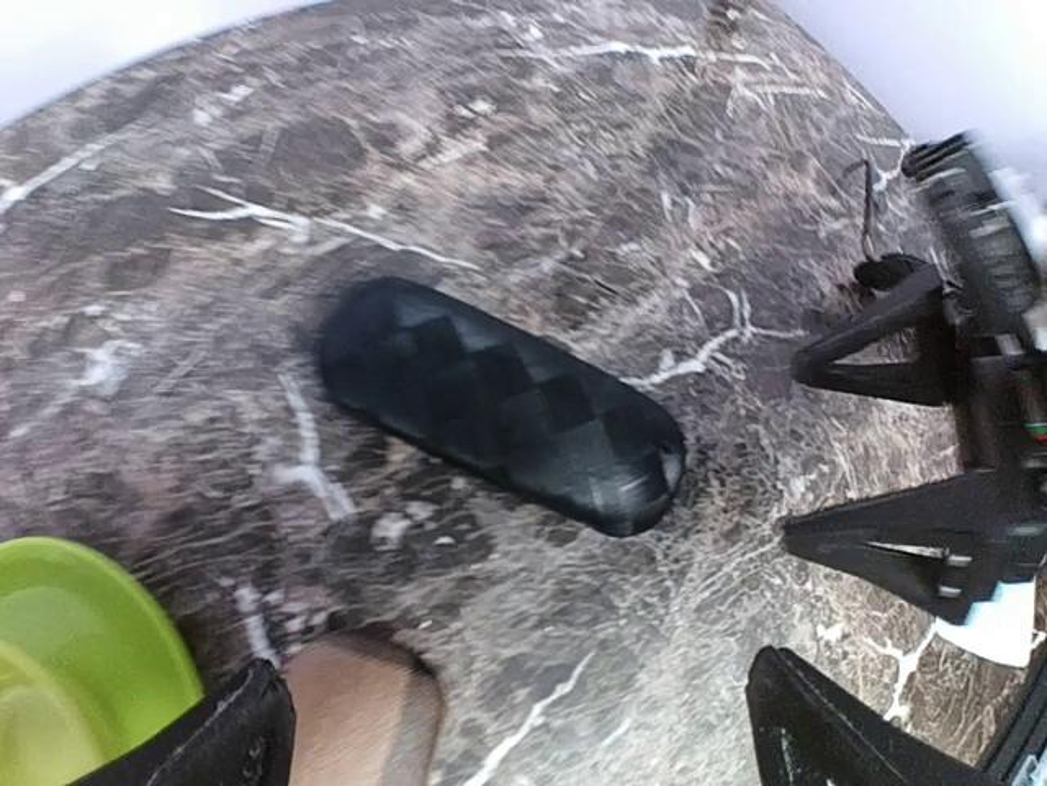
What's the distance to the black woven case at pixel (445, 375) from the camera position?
About 21.6 centimeters.
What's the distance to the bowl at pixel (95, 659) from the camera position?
About 16.8 centimeters.
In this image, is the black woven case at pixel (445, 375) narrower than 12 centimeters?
Yes.
